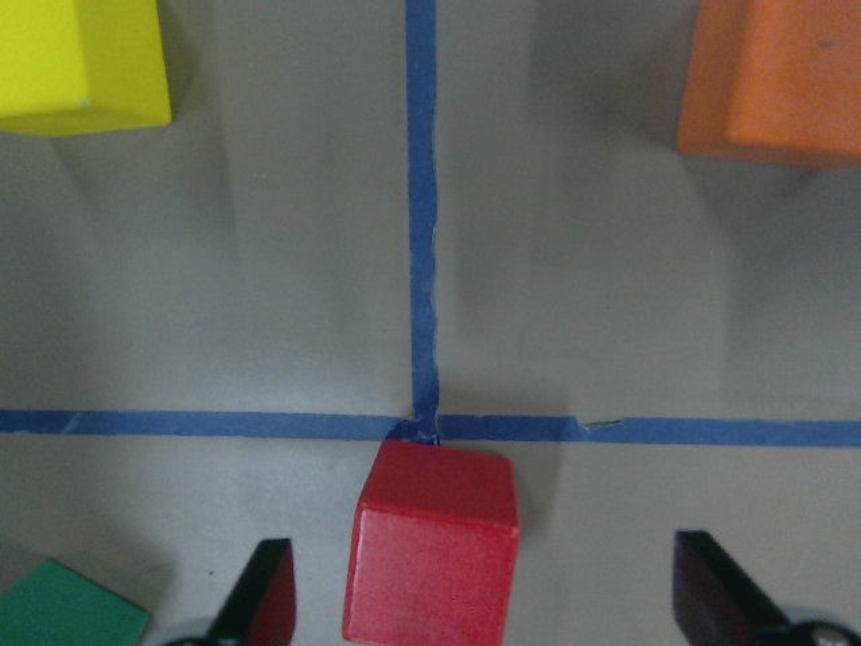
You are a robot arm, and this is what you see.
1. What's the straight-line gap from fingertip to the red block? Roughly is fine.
25 millimetres.
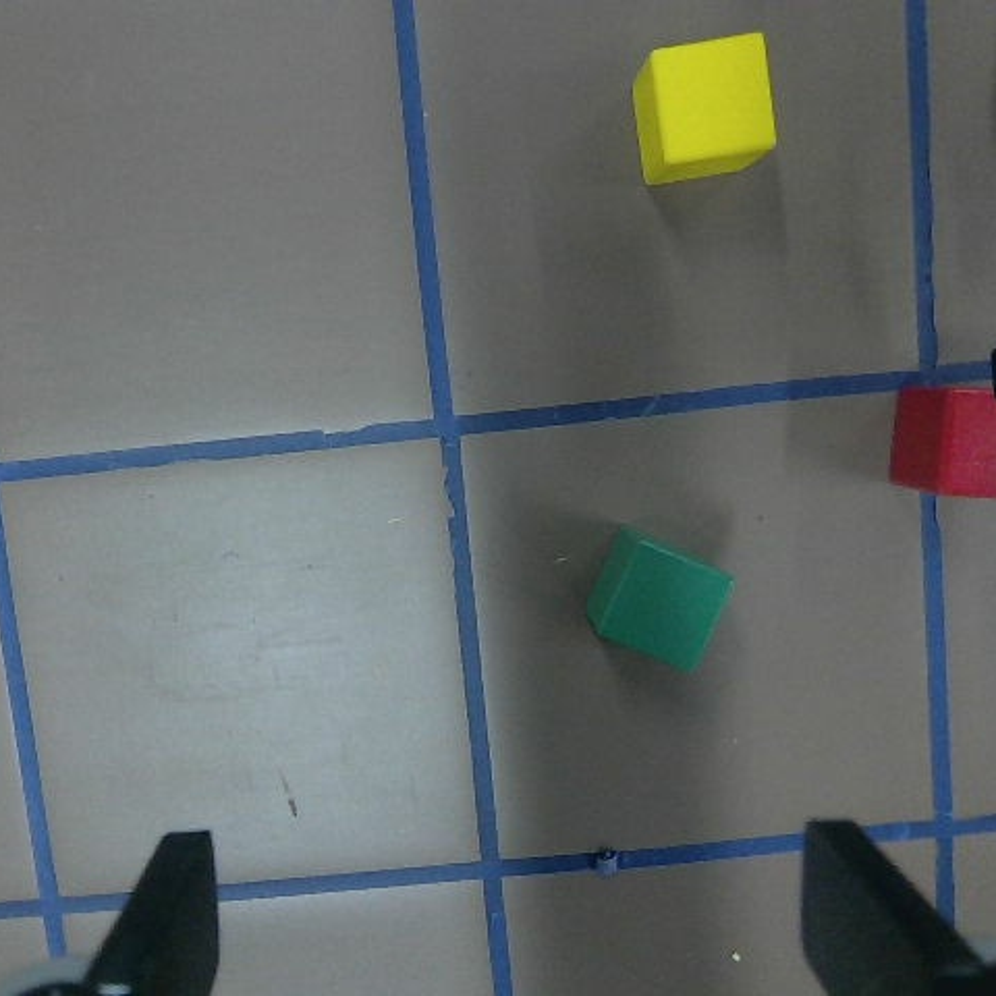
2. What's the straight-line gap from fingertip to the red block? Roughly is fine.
367 millimetres.
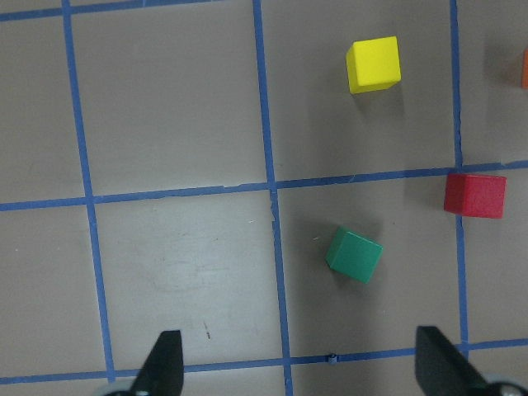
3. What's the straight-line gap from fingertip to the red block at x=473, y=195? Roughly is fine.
372 millimetres.
